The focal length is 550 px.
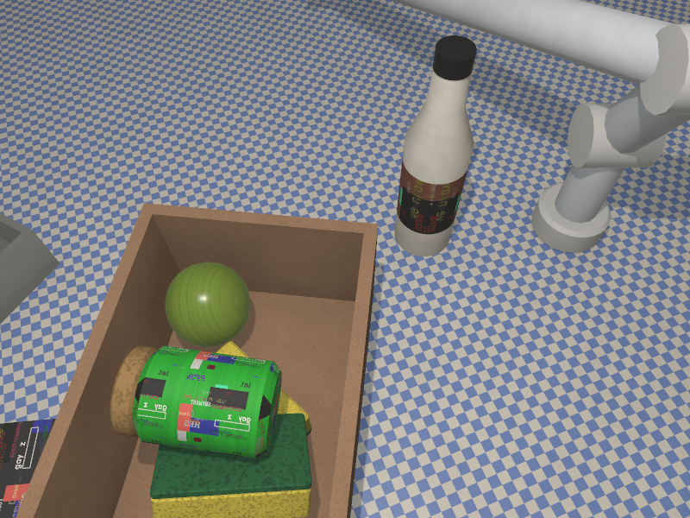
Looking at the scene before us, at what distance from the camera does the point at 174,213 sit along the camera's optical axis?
459 millimetres

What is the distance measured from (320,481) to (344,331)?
13.7 centimetres

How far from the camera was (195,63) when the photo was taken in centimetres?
75.4

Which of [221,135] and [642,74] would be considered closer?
[642,74]

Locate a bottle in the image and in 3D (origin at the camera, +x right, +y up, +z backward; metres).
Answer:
(436, 153), at (0.076, 0.088, -0.454)

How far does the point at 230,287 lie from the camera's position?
461 millimetres

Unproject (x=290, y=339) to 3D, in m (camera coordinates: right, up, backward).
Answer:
(-0.052, -0.077, -0.523)

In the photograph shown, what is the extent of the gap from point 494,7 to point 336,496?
1.322ft

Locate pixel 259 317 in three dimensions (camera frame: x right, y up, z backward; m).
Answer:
(-0.084, -0.057, -0.536)

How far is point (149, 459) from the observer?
46.3 centimetres

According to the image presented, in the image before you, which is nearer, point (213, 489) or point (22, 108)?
point (213, 489)

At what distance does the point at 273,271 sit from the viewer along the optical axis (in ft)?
1.687

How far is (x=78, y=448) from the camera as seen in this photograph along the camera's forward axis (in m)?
0.376

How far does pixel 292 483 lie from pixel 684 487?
1.071 ft

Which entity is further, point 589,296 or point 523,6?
point 589,296

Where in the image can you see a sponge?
(236,479)

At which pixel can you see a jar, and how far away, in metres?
(197, 400), 0.352 metres

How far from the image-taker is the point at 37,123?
0.692m

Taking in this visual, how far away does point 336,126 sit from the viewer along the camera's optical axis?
684 mm

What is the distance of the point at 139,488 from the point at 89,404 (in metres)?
0.109
